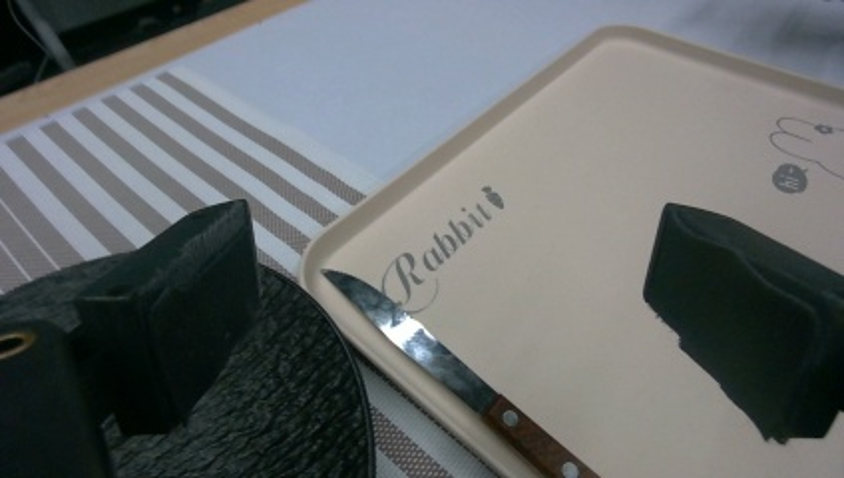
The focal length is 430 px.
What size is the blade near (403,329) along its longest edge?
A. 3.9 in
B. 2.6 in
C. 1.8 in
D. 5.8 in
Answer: A
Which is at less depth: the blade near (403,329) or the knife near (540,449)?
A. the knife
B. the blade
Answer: A
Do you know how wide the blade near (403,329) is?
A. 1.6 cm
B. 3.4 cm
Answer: A
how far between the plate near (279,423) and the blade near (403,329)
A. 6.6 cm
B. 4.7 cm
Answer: A
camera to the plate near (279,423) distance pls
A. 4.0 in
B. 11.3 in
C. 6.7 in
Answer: C
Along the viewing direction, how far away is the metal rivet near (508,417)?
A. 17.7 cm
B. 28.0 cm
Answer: A
